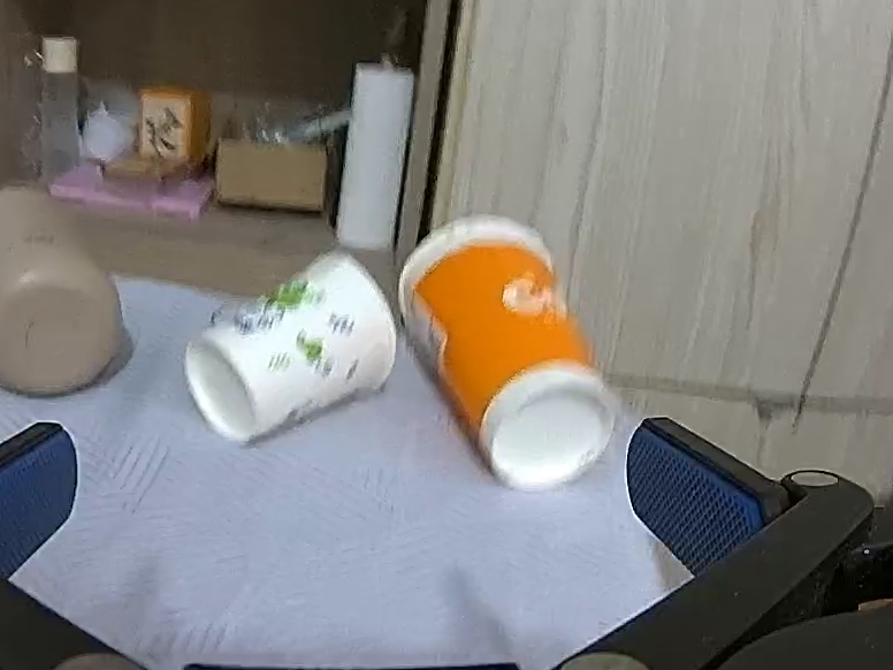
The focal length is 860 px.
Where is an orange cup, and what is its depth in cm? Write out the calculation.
Position in the image: (476, 291)
Edges: (442, 383), (575, 321)
Apparent size = √((575 − 442)² + (383 − 321)²) = 147 px
Actual size ≈ 7.1 cm
Depth = focal length × actual size / apparent size = 860 × 7.1 / 147 = 41.5 cm
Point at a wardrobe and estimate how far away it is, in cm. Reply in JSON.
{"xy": [726, 78], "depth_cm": 66.5}
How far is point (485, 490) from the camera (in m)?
0.367
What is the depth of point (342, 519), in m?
0.337
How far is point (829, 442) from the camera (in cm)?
76.6
